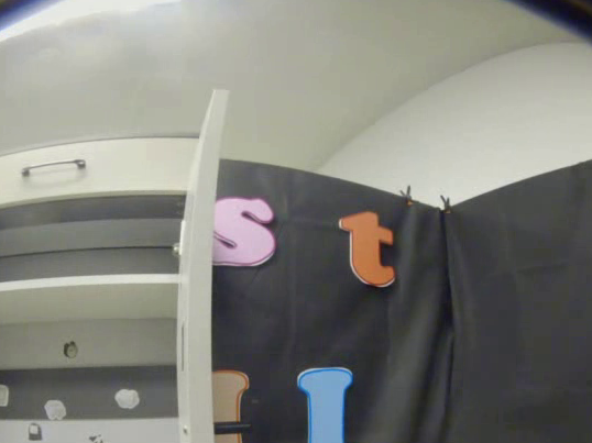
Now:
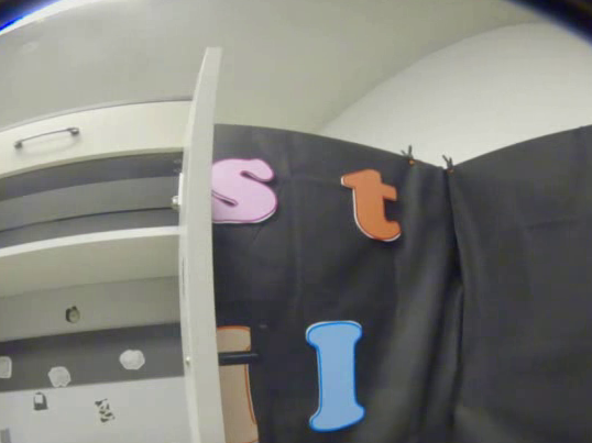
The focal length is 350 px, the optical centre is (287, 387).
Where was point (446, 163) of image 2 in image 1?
[443, 203]
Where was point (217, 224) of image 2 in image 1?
[216, 267]
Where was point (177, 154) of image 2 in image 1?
[181, 197]
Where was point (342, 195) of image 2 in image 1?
[339, 238]
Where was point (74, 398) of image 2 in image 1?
[68, 431]
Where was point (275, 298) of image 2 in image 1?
[270, 343]
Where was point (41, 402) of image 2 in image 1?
[36, 433]
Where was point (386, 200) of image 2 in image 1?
[382, 244]
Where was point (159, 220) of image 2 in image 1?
[159, 262]
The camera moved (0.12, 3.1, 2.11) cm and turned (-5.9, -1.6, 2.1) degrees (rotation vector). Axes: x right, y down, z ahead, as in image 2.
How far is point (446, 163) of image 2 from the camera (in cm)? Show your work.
In image 1: (443, 203)
Lens distortion: too large to triangulate
Depth ≈ 94.0 cm
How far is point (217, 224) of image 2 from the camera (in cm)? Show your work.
In image 1: (216, 267)
Lens distortion: too large to triangulate
Depth ≈ 75.2 cm
